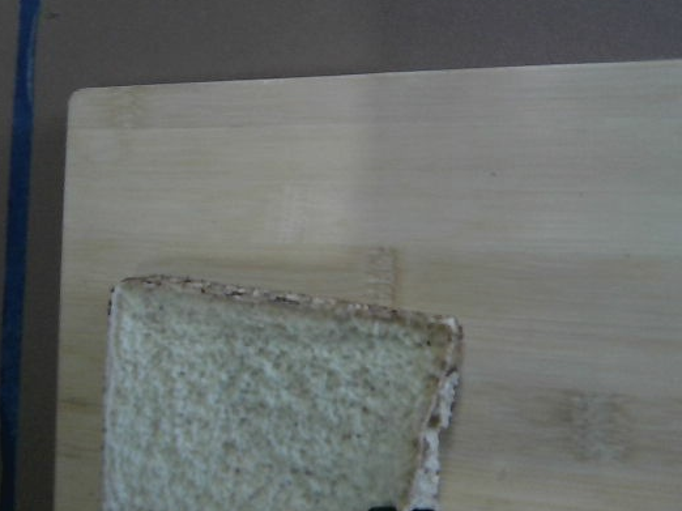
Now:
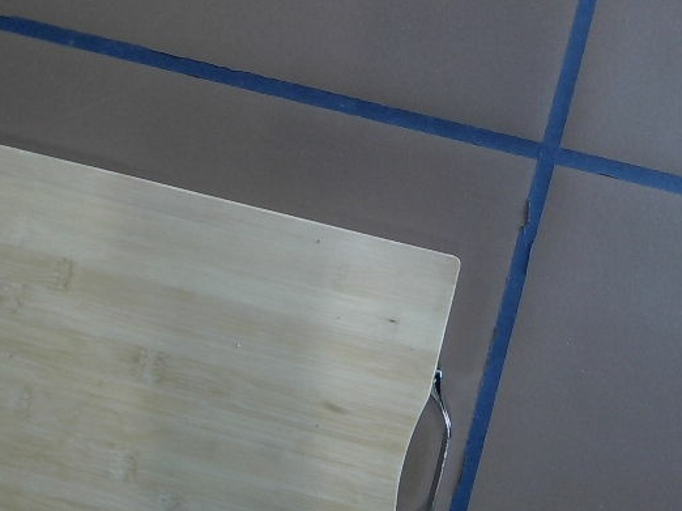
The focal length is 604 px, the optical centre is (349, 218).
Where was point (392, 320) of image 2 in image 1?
out of view
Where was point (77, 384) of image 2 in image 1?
[458, 484]
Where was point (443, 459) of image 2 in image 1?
out of view
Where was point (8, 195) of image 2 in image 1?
[260, 159]
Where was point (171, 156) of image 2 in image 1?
[526, 20]
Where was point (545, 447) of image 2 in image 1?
out of view
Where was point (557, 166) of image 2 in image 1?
out of view
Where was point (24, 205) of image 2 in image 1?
[289, 171]
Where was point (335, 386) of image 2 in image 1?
out of view
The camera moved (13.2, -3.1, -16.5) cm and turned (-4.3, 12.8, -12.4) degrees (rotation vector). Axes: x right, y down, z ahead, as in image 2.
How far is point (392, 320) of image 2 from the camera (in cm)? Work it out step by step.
In image 1: out of view, so can't triangulate
Estimated depth ≈ 34.6 cm
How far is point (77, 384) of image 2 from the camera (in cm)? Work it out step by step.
In image 1: (458, 484)
Lens distortion: small
With the camera's turn undone = (458, 484) rotated by (4.3, -12.8, 12.4) degrees = (269, 433)
Parallax in x = 269 − 77 = 192 px
Pixels from centre = 269 − 349 = -80 px
Depth = (focal length × move right − pixels from centre × move ahead) / parallax = (604 × 13.2 − (-80) × (-16.5)) / 192 = (7972.8 − 1320) / 192 = 6652.8 / 192 = 34.6 cm
